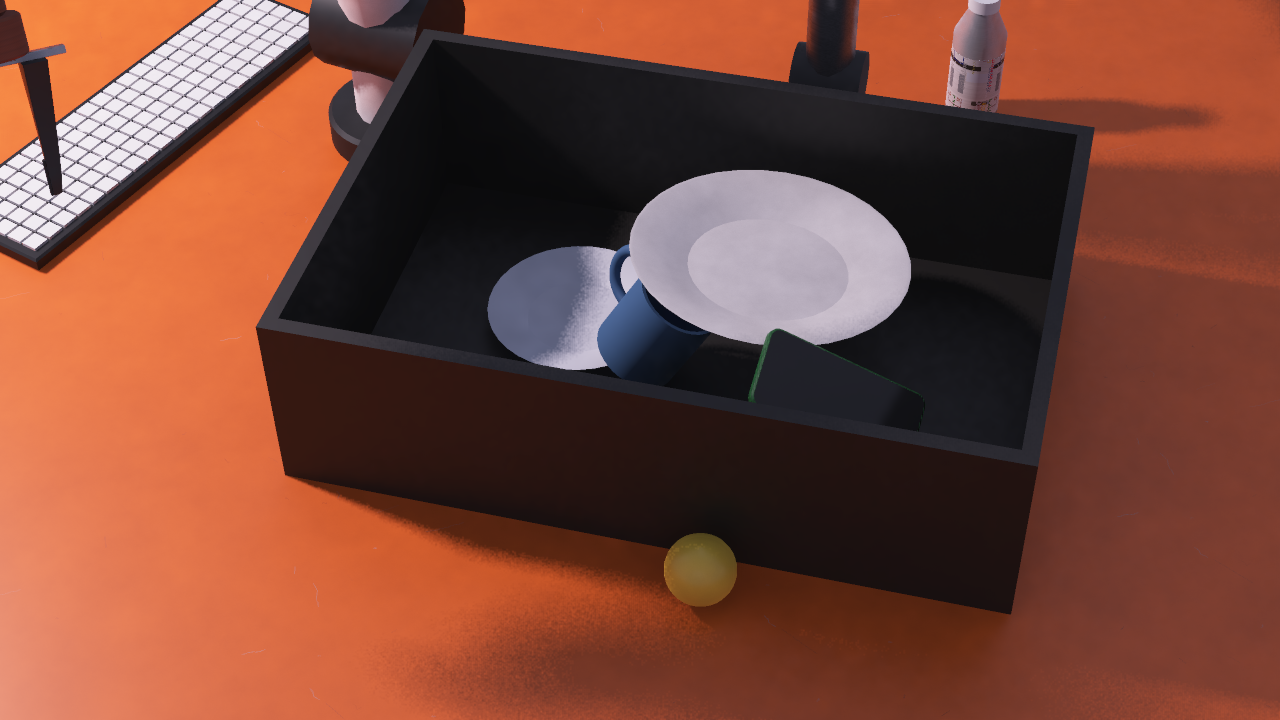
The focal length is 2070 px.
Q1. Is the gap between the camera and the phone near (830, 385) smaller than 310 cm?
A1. yes

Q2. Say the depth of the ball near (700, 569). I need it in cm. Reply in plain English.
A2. Roughly 157 cm.

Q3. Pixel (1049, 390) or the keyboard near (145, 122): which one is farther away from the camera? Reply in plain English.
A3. The farther one is the keyboard near (145, 122).

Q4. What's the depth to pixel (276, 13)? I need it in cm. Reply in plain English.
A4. I'd say 215 cm.

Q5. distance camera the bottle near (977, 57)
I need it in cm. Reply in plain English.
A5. Estimated at 196 cm.

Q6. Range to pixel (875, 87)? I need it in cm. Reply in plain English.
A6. Estimated at 207 cm.

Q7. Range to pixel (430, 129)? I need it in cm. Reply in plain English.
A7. 189 cm or so.

